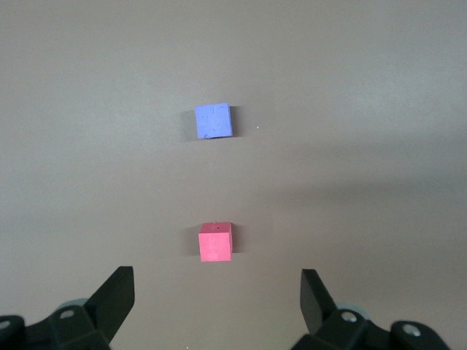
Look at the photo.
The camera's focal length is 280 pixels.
In the photo, which way is away from the purple block near (213, 117) for the gripper, vertically speaking? Answer in JSON.
=> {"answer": "down"}
To place the pinkish-red block near (214, 235) at the purple block near (213, 117), would a person move it down or up in the picture? Answer in JSON.
=> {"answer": "up"}
So in this frame, is the gripper off to the right or the left of the pinkish-red block near (214, 235)? Answer in JSON.
=> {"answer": "right"}
